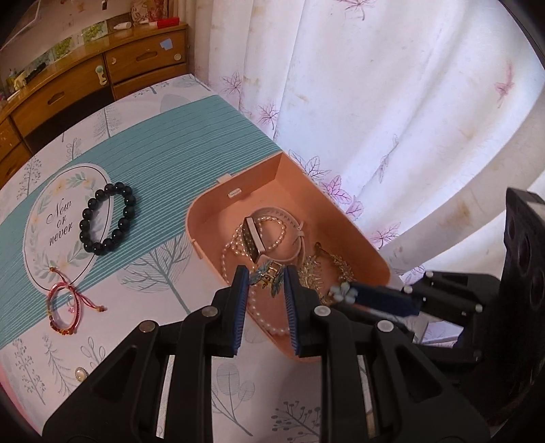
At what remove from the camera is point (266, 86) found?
432mm

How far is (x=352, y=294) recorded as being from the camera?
0.134 meters

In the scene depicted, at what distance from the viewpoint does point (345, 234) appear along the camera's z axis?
0.207 m

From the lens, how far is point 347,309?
117 millimetres

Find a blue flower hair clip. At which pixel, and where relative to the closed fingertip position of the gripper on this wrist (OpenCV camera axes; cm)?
[268,278], offset (0.2, 0.5, -0.3)

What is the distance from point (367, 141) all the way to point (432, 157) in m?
0.146

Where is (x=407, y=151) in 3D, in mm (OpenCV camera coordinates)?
(189, -85, 225)

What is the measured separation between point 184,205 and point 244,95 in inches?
15.63

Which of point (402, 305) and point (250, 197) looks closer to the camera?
point (402, 305)

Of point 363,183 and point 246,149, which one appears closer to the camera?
point 246,149

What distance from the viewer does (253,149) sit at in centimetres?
28.9

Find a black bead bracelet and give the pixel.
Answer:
[107, 218]

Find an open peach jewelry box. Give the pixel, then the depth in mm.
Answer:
[238, 194], 227 mm

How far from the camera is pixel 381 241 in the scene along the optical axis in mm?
347

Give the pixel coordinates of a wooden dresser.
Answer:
(85, 81)

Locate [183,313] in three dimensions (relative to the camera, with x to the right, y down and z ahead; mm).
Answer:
(-79, 95, 173)

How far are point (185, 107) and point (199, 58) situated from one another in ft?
1.507

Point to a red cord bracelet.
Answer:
[64, 306]

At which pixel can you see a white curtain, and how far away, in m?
(374, 102), 0.259 m

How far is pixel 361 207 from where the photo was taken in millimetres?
330

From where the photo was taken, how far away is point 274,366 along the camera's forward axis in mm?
161

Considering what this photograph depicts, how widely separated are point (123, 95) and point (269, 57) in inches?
26.91

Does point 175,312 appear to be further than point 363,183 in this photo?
No
